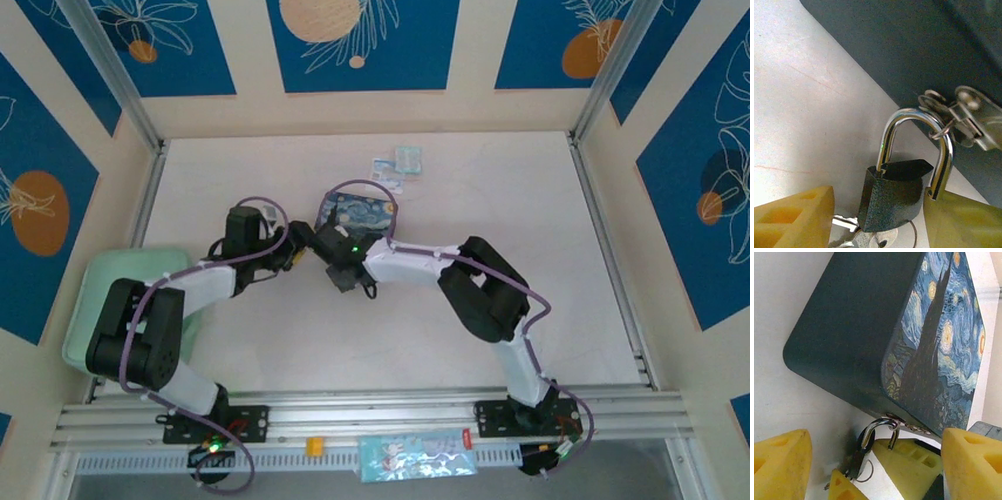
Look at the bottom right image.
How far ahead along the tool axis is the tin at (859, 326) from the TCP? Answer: about 47 mm
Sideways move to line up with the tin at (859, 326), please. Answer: left 9 mm
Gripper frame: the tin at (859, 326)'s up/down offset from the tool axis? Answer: up 28 mm
